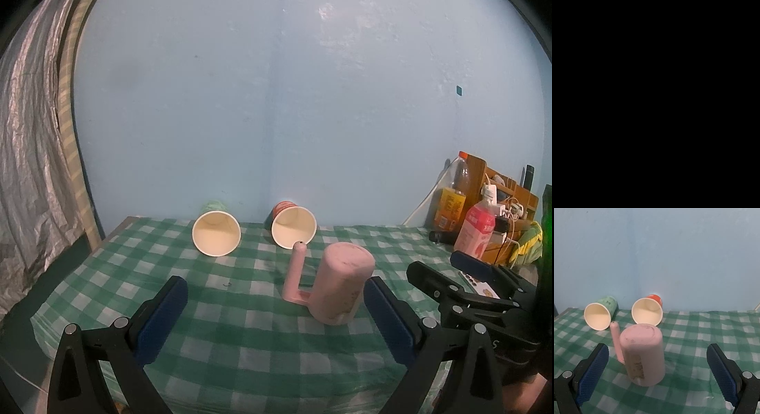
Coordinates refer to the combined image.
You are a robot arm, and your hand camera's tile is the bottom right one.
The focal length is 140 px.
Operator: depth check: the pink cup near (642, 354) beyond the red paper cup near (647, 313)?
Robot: No
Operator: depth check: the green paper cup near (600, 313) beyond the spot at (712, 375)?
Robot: Yes
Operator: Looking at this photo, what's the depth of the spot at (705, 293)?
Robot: 43.5 centimeters
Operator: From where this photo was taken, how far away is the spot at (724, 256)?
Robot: 36.6 centimeters
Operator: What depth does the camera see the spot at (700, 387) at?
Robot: 21.2 centimeters
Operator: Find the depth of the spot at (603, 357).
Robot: 9.9 centimeters
